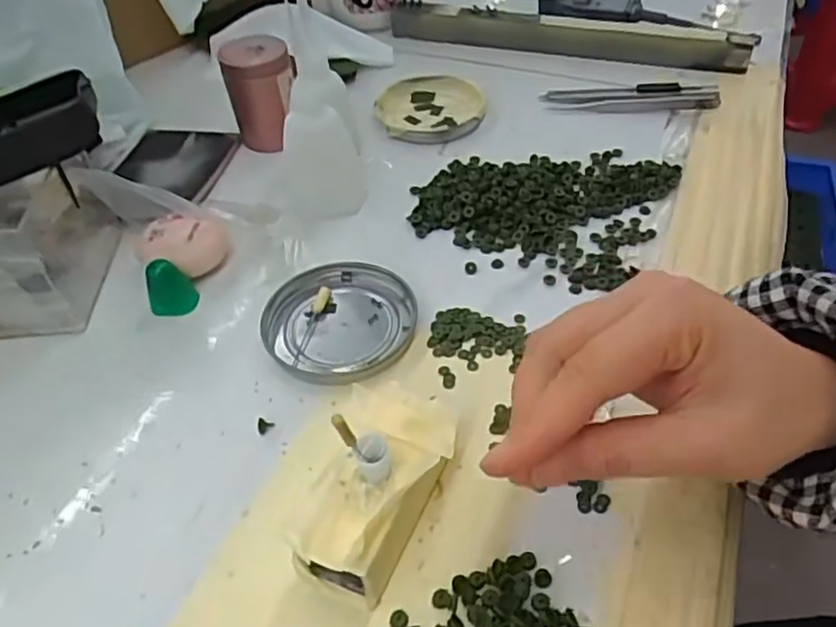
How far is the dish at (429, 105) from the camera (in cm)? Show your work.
Edge pixels: (374, 112), (486, 104)
Physical size across the view ≈ 8.5 cm
Apparent size = √((486 - 374)² + (112 - 104)²) = 112 px
Focal length ≈ 670 px
Depth = focal length × physical size / apparent size = 670 × 8.5 / 112 = 50.8 cm
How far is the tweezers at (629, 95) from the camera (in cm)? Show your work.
Edge pixels: (540, 100), (719, 95)
Physical size across the view ≈ 13.7 cm
Apparent size = √((719 - 540)² + (100 - 95)²) = 179 px
Depth = focal length × physical size / apparent size = 670 × 13.7 / 179 = 51.3 cm
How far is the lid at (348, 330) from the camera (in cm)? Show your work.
Edge pixels: (259, 322), (416, 322)
Physical size across the view ≈ 8.3 cm
Apparent size = 416 - 259 = 157 px
Depth = focal length × physical size / apparent size = 670 × 8.3 / 157 = 35.4 cm
